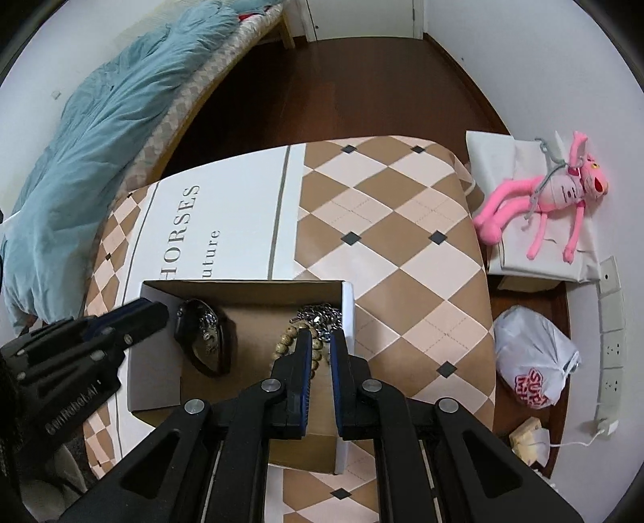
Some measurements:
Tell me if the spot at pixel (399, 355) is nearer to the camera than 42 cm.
yes

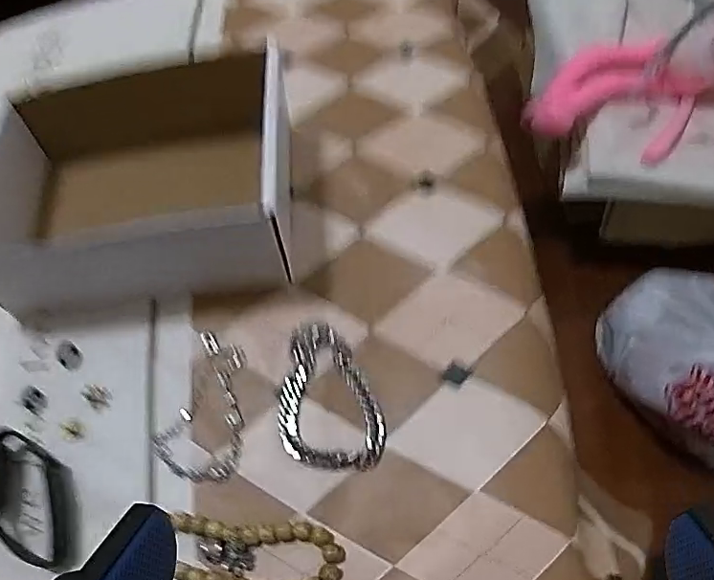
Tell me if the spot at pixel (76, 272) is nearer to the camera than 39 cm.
yes

